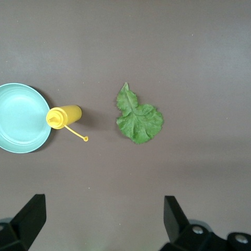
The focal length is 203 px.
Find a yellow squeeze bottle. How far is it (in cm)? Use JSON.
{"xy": [64, 116], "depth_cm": 43.2}
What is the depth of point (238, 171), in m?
0.581
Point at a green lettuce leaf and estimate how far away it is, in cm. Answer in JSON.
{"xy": [138, 118], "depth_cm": 56.3}
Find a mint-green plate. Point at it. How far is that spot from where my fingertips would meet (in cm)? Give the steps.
Where the fingertips would meet: at (106, 200), depth: about 16.4 cm
Mint-green plate: at (16, 118), depth: about 58.2 cm
Forward = object depth - fingertip depth = 58.2 - 16.4 = 41.8 cm
Right of the fingertips: about -28.7 cm
Down from the fingertips: about -8.4 cm
Straight-line distance = sqrt(forward^2 + right^2 + down^2) = sqrt(41.8^2 + (-28.7)^2 + (-8.4)^2) = 51.4 cm
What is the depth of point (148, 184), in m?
0.602
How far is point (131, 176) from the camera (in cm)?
60.0
